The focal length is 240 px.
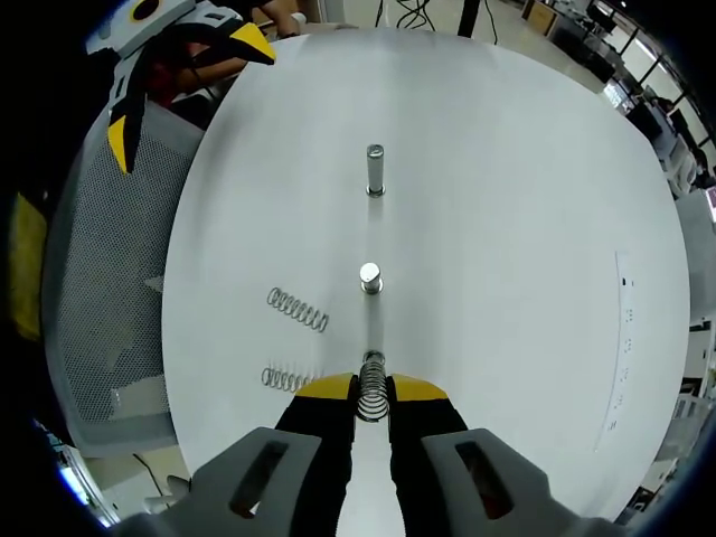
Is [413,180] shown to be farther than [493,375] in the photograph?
Yes

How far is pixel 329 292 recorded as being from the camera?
0.190m

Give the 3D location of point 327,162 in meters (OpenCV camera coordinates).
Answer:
(-0.040, -0.108, 0.211)

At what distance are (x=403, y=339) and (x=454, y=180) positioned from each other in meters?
0.153

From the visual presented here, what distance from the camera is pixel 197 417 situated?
6.80 inches

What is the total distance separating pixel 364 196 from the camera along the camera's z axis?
20.3cm

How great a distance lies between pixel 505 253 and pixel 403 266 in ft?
0.318

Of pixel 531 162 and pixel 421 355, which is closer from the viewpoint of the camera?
pixel 421 355

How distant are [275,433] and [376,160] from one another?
162mm

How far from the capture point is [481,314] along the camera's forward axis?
182 millimetres

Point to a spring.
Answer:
(374, 398)

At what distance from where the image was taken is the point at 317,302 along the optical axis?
0.622ft

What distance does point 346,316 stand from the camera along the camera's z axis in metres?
0.187

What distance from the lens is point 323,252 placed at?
196mm

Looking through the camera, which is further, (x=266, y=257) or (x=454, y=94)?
(x=454, y=94)

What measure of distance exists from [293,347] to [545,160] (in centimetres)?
34.5

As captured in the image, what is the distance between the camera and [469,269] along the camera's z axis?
189 mm

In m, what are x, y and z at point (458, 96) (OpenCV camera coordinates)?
(0.115, -0.225, 0.224)
